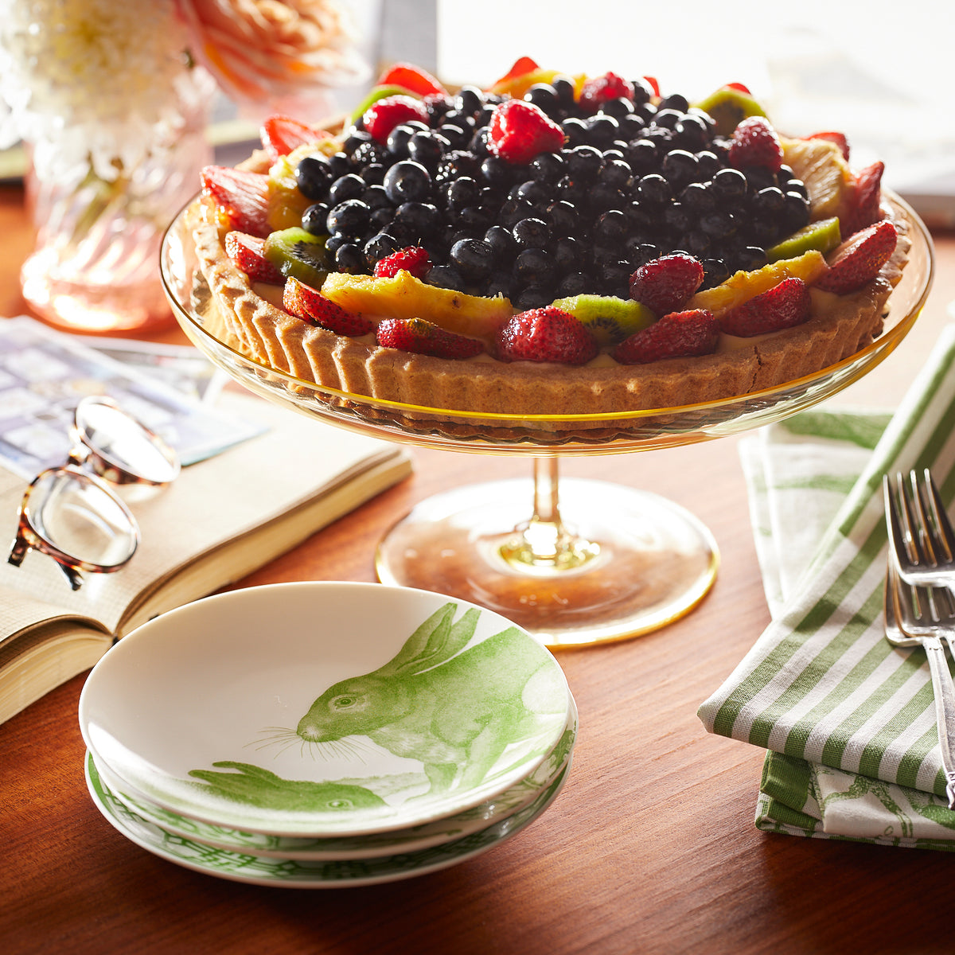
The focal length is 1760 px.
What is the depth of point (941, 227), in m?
1.11
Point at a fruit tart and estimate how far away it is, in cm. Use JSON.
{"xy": [545, 247], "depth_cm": 63.5}
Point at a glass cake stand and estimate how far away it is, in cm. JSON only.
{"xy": [544, 517], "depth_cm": 72.5}
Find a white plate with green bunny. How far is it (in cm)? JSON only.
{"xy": [324, 707], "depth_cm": 57.1}
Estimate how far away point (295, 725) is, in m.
0.56
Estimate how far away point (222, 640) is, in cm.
58.7
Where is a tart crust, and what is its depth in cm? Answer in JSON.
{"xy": [532, 377], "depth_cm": 61.3}
